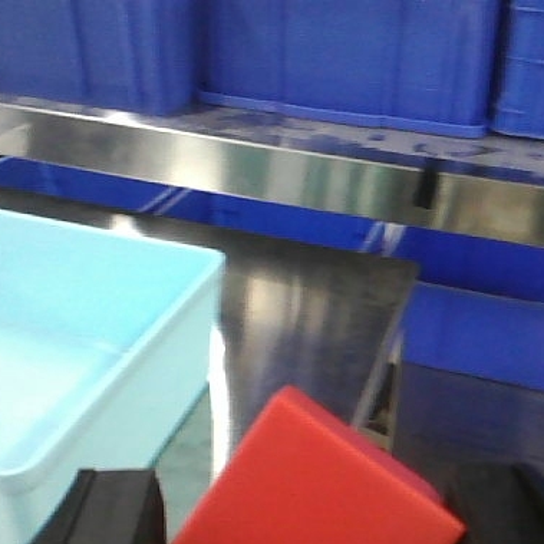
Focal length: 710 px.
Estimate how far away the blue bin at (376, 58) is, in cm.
80.9
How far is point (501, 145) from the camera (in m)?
0.773
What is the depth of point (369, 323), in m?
0.615
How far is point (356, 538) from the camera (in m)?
0.110
